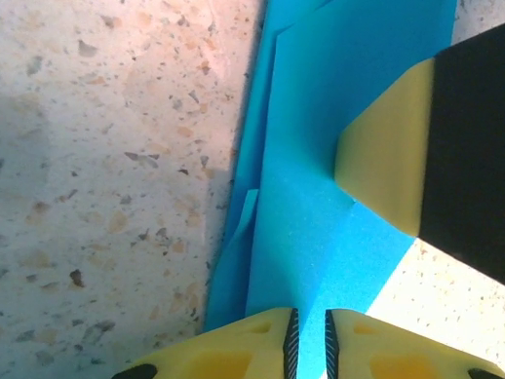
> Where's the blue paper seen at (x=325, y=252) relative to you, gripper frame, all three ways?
0.1in to the right, 0.1in up and 1.0in forward in the gripper frame.
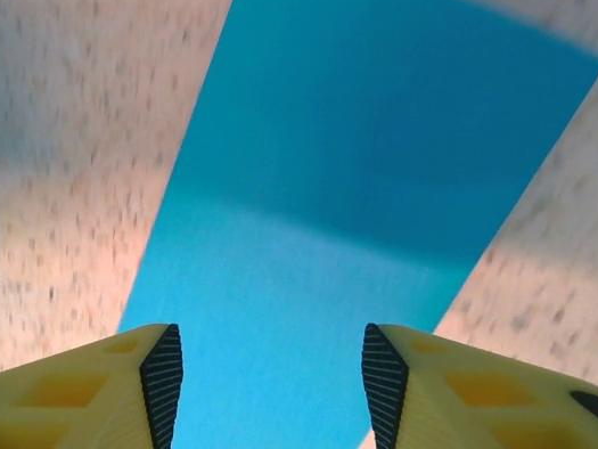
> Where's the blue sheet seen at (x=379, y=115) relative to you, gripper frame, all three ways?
1.2in to the right, 1.2in up and 2.2in forward in the gripper frame.
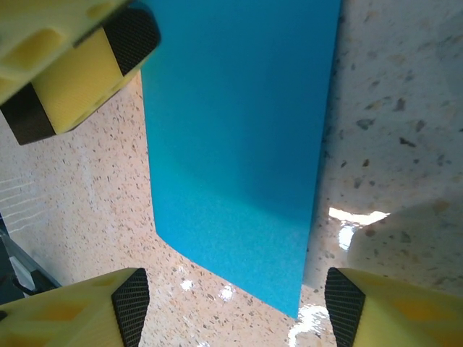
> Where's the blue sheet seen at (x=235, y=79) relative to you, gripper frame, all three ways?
0.0in to the left, 2.3in up and 1.6in forward in the gripper frame.
